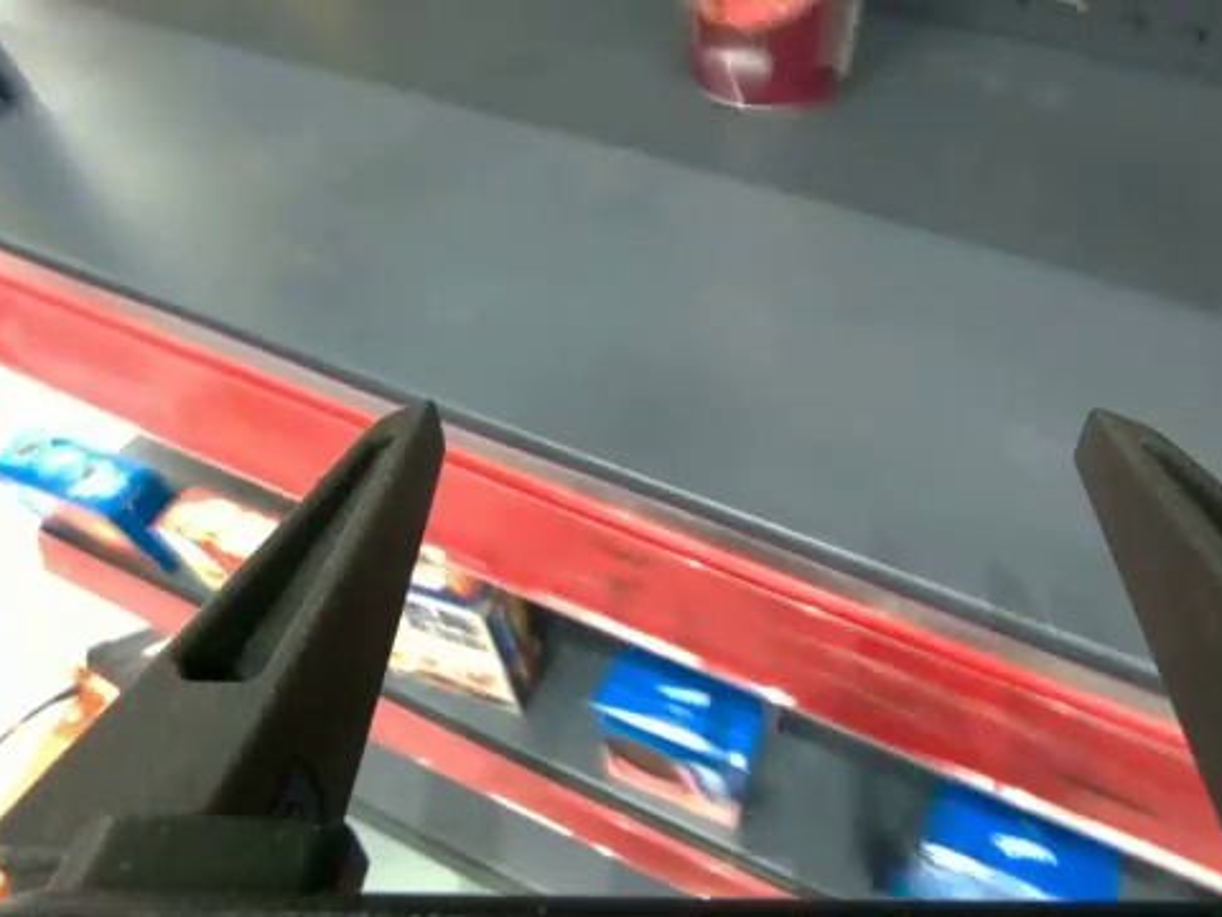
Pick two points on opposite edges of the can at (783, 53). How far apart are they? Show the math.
True size ≈ 6.9 cm
Edge pixels: (693, 53), (851, 53)
Size in pixels = 851 − 693 = 158 px
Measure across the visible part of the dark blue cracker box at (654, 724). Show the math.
True size ≈ 9.6 cm
Edge pixels: (593, 698), (750, 766)
Size in pixels = √((750 − 593)² + (766 − 698)²) = 171 px
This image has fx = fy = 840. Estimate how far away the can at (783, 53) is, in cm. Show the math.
Depth = focal length × true size ÷ size in pixels = 840 × 6.9 ÷ 158 = 36.7 cm
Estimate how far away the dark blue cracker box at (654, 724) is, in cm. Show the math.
Depth = focal length × true size ÷ size in pixels = 840 × 9.6 ÷ 171 = 47.2 cm
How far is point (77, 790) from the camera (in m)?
0.065
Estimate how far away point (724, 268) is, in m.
0.317
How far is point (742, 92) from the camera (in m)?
0.359
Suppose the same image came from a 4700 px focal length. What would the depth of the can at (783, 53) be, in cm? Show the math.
Depth = focal length × true size ÷ size in pixels = 4700 × 6.9 ÷ 158 = 205.3 cm
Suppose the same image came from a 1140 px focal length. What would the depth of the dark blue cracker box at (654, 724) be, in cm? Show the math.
Depth = focal length × true size ÷ size in pixels = 1140 × 9.6 ÷ 171 = 64.0 cm
